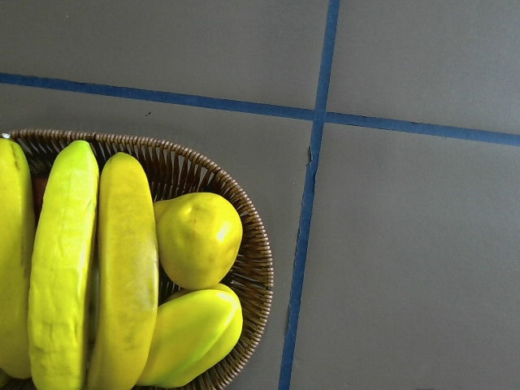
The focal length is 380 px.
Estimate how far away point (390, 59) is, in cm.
34.8
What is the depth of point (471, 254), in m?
0.344
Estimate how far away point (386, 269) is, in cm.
34.6
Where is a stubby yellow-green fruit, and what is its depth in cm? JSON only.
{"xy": [197, 240], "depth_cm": 26.6}
